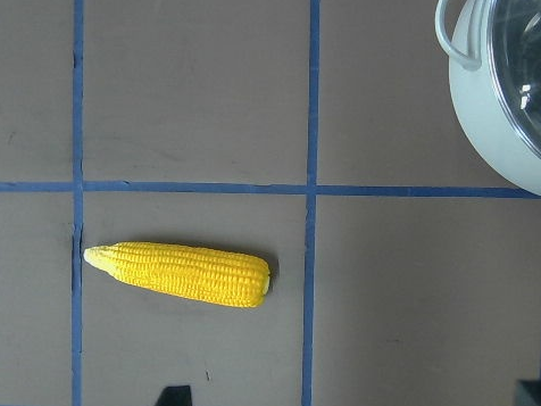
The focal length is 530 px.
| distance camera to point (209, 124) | 54 centimetres |
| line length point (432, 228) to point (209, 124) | 25 centimetres |
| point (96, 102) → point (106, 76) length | 3 centimetres |
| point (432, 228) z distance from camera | 52 centimetres |
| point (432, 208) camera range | 52 centimetres |
